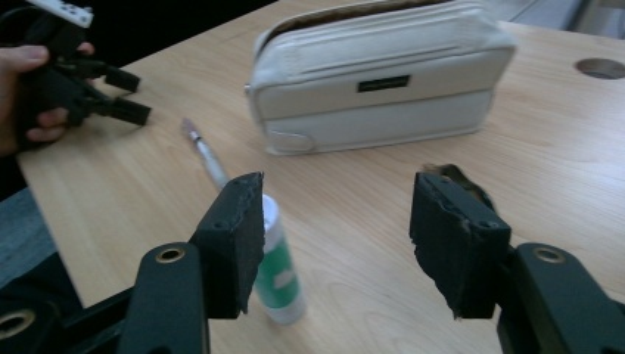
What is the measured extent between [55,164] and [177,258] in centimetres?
37.7

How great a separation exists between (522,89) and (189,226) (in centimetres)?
36.2

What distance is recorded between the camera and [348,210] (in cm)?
25.5

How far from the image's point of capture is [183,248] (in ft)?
0.226

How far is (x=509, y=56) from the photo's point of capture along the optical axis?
0.775ft

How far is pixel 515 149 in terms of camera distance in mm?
280

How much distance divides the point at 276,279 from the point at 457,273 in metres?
0.104

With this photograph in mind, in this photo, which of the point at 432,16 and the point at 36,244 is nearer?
the point at 432,16

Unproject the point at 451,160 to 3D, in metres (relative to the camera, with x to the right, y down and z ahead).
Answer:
(0.122, -0.015, 0.279)

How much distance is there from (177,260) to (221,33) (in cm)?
58.0

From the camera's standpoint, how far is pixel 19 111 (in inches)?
13.51

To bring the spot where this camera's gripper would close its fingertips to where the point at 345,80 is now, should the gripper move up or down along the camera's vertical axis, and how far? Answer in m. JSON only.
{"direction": "up", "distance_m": 0.076}

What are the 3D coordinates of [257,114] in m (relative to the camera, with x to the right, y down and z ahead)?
(-0.045, -0.052, 0.267)

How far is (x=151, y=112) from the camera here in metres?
0.399

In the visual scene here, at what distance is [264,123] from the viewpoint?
0.280 meters

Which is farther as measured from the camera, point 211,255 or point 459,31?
point 459,31

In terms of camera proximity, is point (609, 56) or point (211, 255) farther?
point (609, 56)

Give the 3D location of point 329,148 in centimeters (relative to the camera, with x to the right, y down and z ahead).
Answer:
(1.6, -2.7, 30.0)

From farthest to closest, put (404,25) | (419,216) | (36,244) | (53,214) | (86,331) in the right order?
(36,244)
(53,214)
(404,25)
(419,216)
(86,331)

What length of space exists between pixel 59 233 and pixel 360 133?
0.276 metres

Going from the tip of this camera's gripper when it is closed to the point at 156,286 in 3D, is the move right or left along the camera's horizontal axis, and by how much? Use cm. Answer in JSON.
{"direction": "left", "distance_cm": 3.8}

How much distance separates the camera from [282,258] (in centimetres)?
15.4

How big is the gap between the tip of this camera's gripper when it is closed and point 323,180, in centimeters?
16.8

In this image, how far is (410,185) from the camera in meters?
0.265

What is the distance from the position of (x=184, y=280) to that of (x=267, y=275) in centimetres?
10.0

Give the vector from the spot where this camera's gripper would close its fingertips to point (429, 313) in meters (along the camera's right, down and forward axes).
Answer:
(0.062, 0.076, 0.080)

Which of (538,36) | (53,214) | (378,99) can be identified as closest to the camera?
(378,99)
